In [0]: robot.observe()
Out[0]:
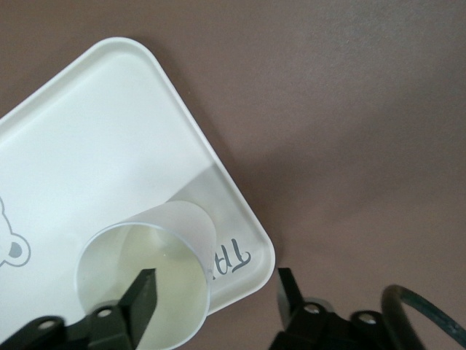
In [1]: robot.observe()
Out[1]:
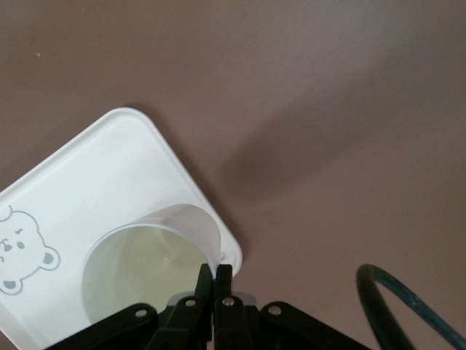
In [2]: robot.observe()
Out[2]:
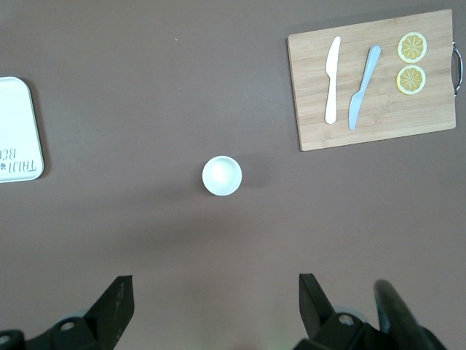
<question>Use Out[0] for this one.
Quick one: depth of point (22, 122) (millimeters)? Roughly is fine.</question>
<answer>223</answer>
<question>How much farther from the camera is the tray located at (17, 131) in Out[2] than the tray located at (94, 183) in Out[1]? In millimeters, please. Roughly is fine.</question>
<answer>301</answer>
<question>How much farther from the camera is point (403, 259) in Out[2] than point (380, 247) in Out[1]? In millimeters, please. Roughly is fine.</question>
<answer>326</answer>
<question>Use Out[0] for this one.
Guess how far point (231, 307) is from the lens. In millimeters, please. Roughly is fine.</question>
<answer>241</answer>
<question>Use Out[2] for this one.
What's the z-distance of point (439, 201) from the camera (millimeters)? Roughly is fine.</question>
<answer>621</answer>
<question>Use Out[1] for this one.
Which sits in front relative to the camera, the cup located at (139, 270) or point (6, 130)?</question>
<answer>cup located at (139, 270)</answer>
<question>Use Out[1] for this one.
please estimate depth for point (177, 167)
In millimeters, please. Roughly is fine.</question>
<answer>298</answer>
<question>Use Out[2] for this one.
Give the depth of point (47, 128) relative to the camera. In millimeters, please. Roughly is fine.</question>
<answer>609</answer>
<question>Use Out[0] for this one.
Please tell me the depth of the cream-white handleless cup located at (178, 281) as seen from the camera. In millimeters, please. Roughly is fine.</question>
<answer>214</answer>
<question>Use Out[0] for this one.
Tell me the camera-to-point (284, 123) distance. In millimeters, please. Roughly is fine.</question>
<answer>211</answer>
